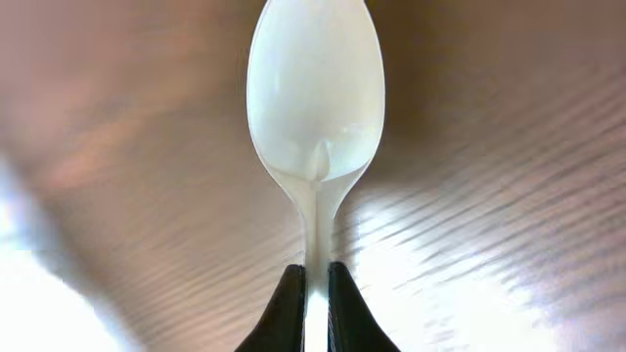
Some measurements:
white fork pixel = Not found.
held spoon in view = Yes.
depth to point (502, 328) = 12.6 cm.
